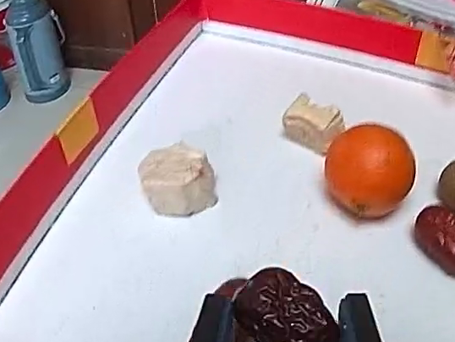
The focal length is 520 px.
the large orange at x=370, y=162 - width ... 33mm
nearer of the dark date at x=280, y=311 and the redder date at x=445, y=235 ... The dark date
